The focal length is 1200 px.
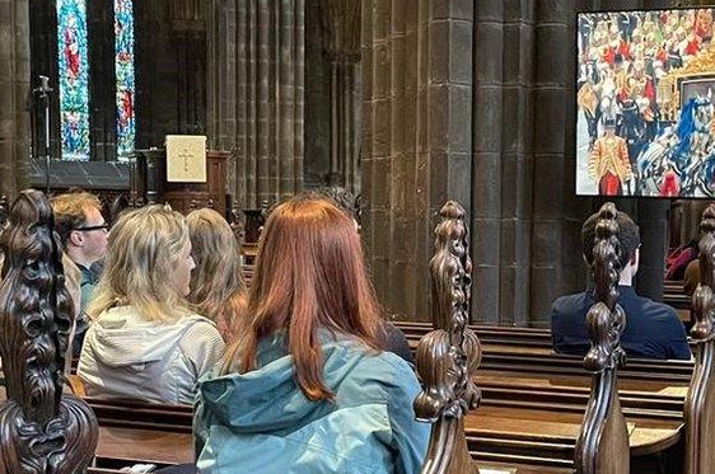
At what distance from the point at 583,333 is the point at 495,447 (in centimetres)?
197

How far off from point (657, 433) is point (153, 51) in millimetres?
27146

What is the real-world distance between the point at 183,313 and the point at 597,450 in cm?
158

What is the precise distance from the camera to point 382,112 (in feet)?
28.0

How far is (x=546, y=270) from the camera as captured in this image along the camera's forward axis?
26.7 feet

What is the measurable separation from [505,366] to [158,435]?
1808 millimetres

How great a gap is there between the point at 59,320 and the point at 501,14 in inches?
272

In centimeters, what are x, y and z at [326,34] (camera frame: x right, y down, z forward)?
(-82, -535, 3174)

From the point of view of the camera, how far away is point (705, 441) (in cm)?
366

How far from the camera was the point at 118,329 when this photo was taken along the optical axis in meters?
3.89

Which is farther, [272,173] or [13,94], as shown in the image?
[272,173]

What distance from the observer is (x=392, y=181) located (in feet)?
27.8

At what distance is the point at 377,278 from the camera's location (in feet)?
28.4

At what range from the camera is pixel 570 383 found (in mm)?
4637

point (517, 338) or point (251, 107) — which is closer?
point (517, 338)

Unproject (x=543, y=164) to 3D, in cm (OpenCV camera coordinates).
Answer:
(128, -50, 816)

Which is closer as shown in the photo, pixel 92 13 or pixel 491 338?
pixel 491 338

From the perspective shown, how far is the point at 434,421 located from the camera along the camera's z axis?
7.06 feet

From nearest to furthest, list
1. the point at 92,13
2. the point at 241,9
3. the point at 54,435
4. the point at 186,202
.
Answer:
the point at 54,435 → the point at 186,202 → the point at 241,9 → the point at 92,13

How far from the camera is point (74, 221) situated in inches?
215

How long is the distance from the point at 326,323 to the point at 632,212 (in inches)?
261

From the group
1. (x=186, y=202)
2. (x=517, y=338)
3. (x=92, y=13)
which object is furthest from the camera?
(x=92, y=13)

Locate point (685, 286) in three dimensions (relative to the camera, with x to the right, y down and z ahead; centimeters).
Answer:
(225, 34, 813)
